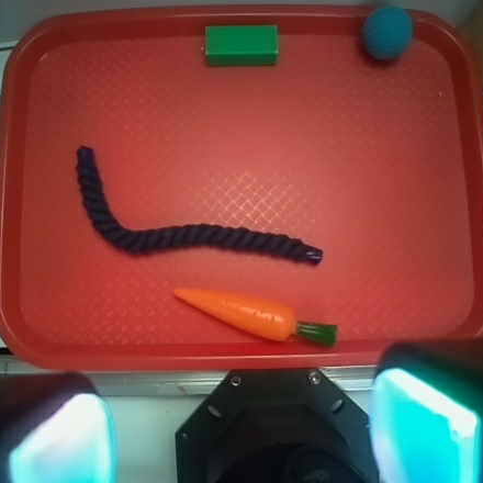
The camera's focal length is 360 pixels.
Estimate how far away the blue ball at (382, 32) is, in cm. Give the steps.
Real span ~ 4.2 cm
Edge pixels: (361, 32), (412, 32)
Span in the image = 412 - 361 = 51 px
Depth = focal length * real span / span in the image = 360 * 4.2 / 51 = 29.6 cm
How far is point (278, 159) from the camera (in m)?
0.302
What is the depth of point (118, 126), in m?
0.300
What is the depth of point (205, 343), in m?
0.287
